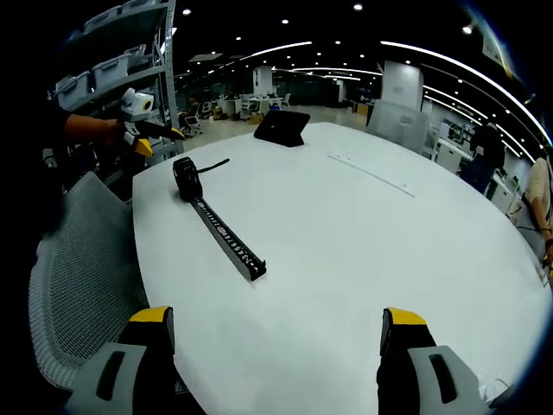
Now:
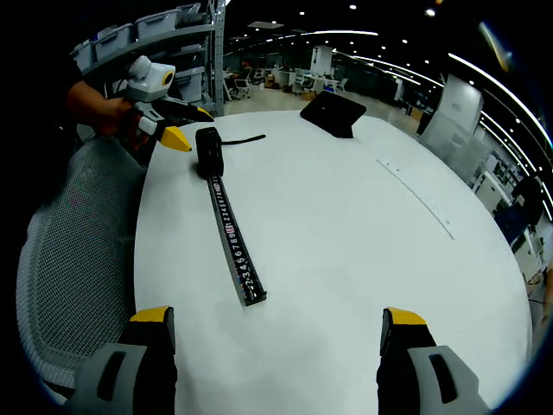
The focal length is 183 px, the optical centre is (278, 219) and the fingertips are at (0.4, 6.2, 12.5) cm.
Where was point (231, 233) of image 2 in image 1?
[223, 233]
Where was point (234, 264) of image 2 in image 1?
[234, 255]
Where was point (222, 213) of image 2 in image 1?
[211, 220]
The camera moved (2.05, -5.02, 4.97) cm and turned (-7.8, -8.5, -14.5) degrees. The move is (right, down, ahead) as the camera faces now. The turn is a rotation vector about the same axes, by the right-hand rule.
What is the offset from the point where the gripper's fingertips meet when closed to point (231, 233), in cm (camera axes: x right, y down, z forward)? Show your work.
In image 1: (223, 233)
Lens distortion: small
Without the rotation = (223, 233) rotated by (7.8, 8.5, 14.5) degrees = (253, 198)
Disparity in y = 198 − 233 = -35 px
Pixels from centre = 198 − 219 = -21 px
Depth = (focal length × move down − pixels from centre × move ahead) / disparity = (183 × (-5.02) − (-21) × 4.97) / (-35) = (-918.66 − (-104.37)) / (-35) = -814.29 / (-35) = 23.3 cm
Right of the camera ≈ -6.1 cm
Down from the camera ≈ 1.9 cm
Offset = (right, down, depth) − fingertips = (-6.1, 1.9, 23.3) − (0.4, 6.2, 12.5) = (-6.5, -4.3, 10.8) cm
Would the fingertips close on that exact spot? no
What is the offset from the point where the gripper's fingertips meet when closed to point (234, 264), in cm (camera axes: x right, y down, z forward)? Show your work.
In image 1: (234, 255)
Lens distortion: small
Without the rotation = (234, 255) rotated by (7.8, 8.5, 14.5) degrees = (258, 221)
Disparity in y = 221 − 264 = -43 px
Pixels from centre = 221 − 219 = 2 px
Depth = (focal length × move down − pixels from centre × move ahead) / disparity = (183 × (-5.02) − 2 × 4.97) / (-43) = (-918.66 − 9.94) / (-43) = -928.6 / (-43) = 21.6 cm
Right of the camera ≈ -5.3 cm
Down from the camera ≈ 5.5 cm
Offset = (right, down, depth) − fingertips = (-5.3, 5.5, 21.6) − (0.4, 6.2, 12.5) = (-5.7, -0.7, 9.1) cm
Would the fingertips close on that exact spot? no
